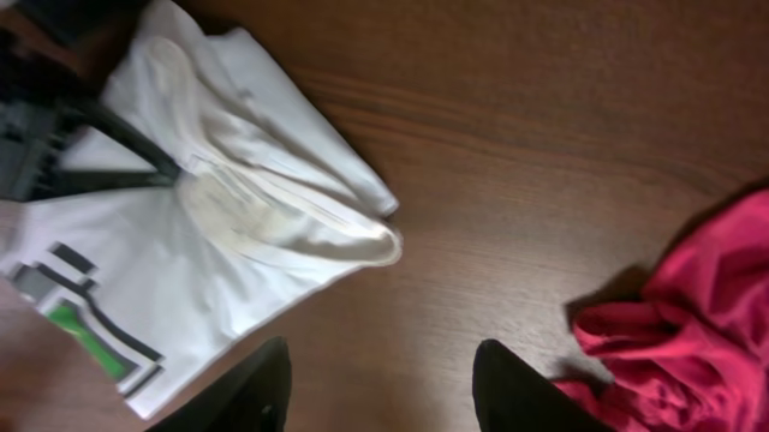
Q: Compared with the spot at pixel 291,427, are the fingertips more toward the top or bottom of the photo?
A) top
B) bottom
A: A) top
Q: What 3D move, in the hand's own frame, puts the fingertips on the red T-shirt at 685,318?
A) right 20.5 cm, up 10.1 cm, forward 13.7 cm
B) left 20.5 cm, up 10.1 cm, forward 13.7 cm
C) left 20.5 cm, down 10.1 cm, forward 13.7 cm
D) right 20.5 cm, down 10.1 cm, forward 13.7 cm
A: D) right 20.5 cm, down 10.1 cm, forward 13.7 cm
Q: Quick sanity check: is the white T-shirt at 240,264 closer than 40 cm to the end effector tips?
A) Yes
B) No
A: A) Yes
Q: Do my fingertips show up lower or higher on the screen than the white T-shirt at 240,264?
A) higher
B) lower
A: B) lower
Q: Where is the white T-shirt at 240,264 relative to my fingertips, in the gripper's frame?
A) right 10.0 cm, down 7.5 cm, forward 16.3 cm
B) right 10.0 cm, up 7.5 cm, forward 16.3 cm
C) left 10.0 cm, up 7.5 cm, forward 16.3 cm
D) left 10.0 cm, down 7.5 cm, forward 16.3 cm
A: D) left 10.0 cm, down 7.5 cm, forward 16.3 cm
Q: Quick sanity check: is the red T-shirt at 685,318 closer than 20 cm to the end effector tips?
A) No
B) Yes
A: A) No
